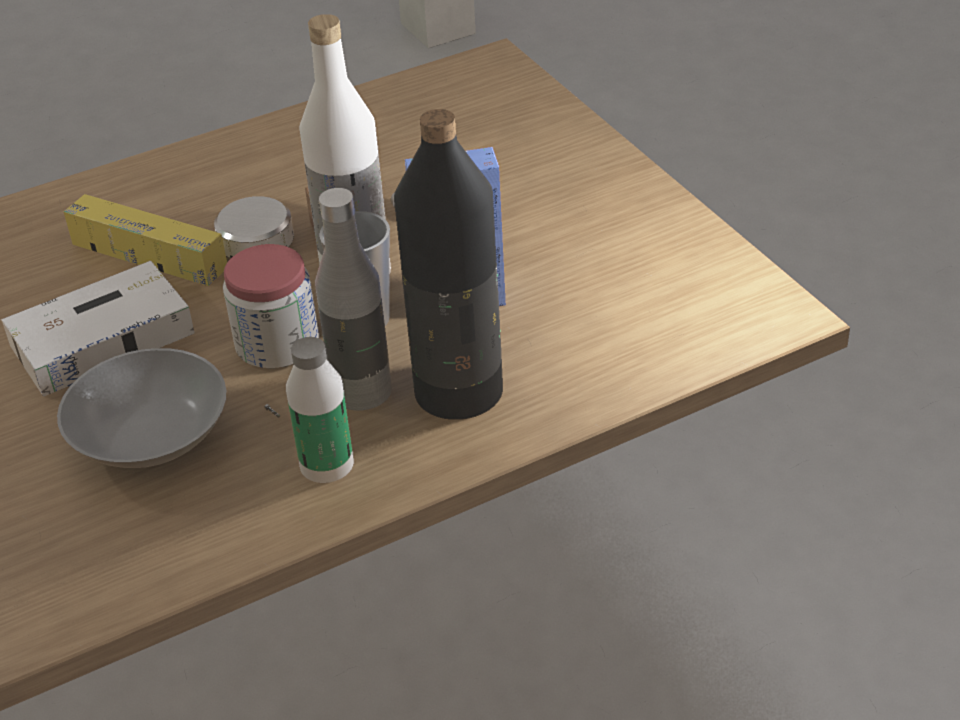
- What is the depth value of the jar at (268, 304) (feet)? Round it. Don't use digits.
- Five feet.
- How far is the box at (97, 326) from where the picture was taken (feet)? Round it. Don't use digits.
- Five feet.
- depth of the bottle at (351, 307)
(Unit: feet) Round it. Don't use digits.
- Five feet.
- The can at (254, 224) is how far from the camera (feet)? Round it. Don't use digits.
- Five feet.
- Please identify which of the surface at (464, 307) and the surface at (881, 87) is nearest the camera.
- The surface at (464, 307).
